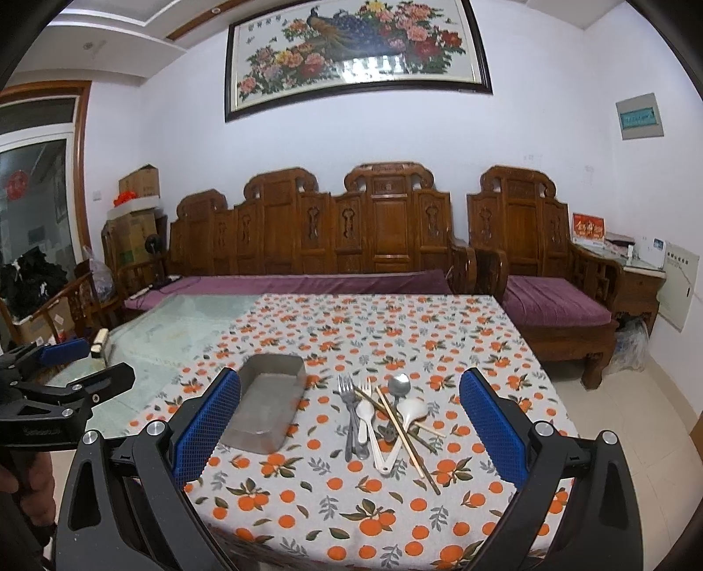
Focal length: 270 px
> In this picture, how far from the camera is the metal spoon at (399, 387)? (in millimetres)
approx. 471 millimetres
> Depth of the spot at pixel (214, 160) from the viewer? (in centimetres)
approx. 165.3 centimetres
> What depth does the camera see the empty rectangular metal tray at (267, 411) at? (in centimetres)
approx. 44.0 centimetres
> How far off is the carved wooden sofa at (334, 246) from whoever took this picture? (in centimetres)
approx. 158.5 centimetres
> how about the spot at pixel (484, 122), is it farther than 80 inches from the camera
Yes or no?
no
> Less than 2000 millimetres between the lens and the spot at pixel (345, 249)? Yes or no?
yes
